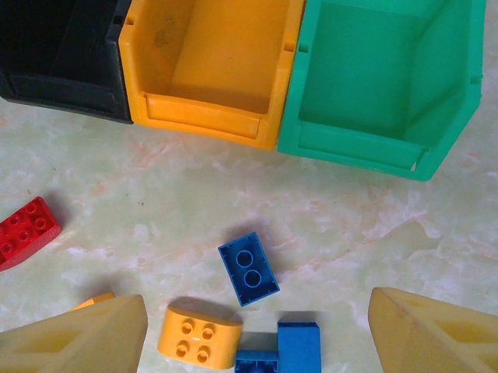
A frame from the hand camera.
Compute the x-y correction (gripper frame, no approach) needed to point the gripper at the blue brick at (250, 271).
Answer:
0.3 centimetres left, 8.3 centimetres down
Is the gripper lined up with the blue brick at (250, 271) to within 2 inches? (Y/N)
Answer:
N
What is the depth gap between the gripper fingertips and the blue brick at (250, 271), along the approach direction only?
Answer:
11.4 centimetres
